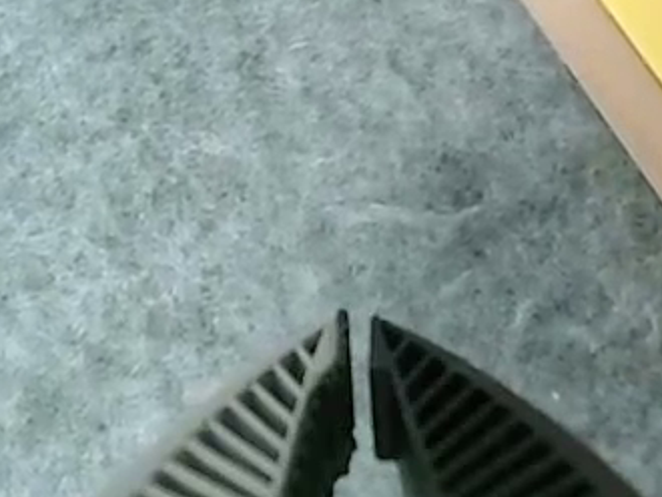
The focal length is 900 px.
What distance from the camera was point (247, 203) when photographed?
186 mm

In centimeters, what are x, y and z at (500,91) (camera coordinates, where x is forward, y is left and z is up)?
(17.3, -3.3, 3.1)

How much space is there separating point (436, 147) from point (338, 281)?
3.2 centimetres

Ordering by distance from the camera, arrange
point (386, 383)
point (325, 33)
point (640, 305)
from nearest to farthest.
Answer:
point (386, 383) → point (640, 305) → point (325, 33)

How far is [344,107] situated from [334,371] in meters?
0.079

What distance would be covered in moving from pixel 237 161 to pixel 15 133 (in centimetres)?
5.3

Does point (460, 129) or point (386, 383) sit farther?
point (460, 129)

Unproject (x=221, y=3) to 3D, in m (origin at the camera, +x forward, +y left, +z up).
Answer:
(0.196, 0.023, 0.052)

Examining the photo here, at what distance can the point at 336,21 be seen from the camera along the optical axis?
187mm

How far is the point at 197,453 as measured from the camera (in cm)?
10.1

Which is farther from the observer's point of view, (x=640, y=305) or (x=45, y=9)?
(x=45, y=9)

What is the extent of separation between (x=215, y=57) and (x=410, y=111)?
4.5 centimetres

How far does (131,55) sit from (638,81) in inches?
4.24

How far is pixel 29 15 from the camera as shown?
21.2cm

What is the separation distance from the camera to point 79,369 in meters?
0.193

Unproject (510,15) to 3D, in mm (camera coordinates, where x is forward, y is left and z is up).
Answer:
(174, -35, 46)

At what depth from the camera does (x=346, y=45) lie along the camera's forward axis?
185 millimetres

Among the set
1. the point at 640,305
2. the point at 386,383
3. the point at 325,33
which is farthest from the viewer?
the point at 325,33

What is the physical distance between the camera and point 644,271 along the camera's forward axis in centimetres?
15.8

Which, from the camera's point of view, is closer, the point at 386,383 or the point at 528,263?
the point at 386,383

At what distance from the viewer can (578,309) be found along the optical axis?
0.529 ft

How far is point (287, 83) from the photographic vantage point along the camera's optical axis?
188 millimetres

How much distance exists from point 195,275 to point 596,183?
8.2cm
